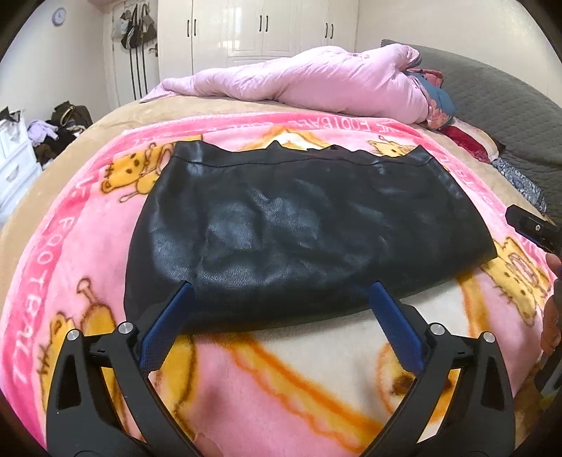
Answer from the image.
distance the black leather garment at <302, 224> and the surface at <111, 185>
13.6 in
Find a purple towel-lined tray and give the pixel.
not in the image
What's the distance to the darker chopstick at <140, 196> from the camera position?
can't see any darker chopstick
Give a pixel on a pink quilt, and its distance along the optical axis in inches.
<316, 84>, 26.7 in
